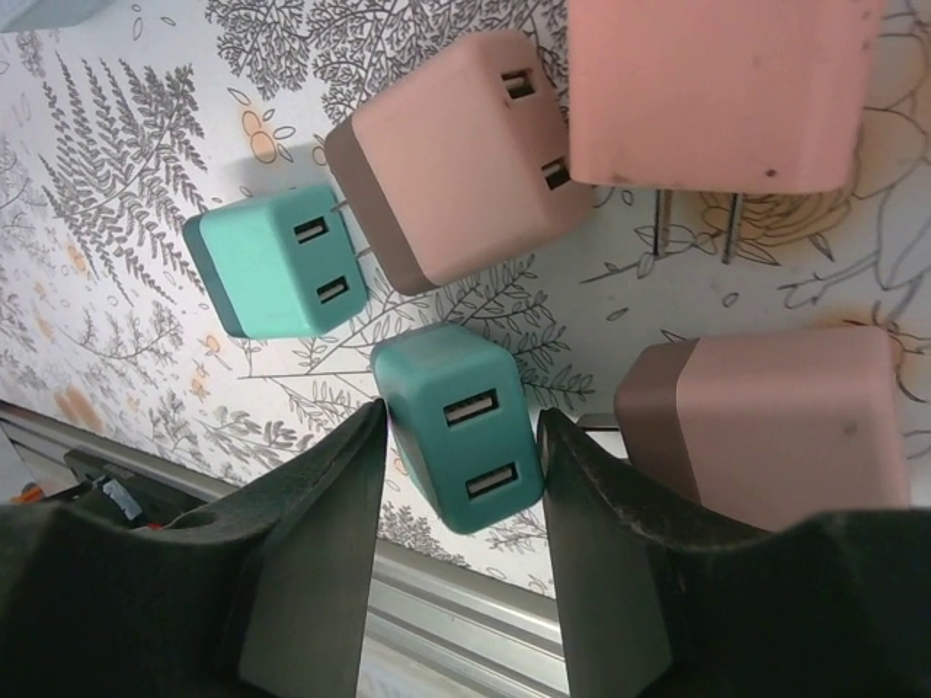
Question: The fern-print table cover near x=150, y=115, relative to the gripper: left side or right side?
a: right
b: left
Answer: b

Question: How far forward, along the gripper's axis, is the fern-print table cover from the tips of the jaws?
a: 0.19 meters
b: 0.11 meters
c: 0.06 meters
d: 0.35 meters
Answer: b

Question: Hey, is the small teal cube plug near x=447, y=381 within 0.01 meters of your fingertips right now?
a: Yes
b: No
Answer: b

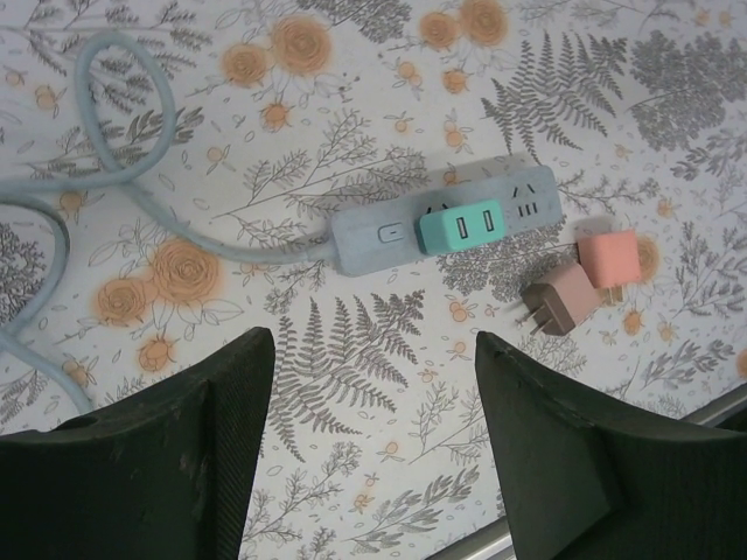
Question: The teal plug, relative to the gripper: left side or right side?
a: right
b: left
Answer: a

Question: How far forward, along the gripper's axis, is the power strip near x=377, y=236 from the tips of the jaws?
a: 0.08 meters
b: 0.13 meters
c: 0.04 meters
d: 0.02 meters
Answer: b

